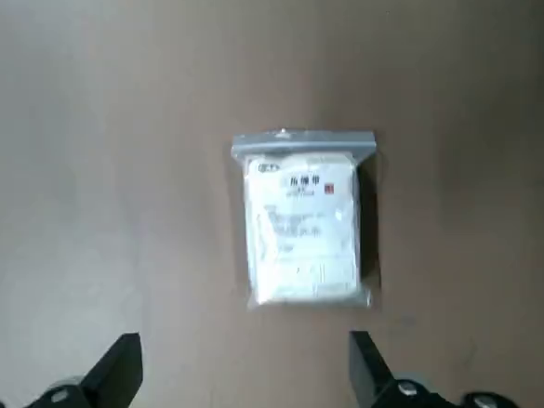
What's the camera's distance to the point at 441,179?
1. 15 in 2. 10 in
2
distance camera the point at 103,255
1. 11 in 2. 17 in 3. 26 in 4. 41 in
1
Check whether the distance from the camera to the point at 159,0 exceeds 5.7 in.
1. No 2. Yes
2
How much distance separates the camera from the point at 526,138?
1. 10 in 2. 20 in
1
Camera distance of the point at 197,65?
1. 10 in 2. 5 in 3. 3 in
1
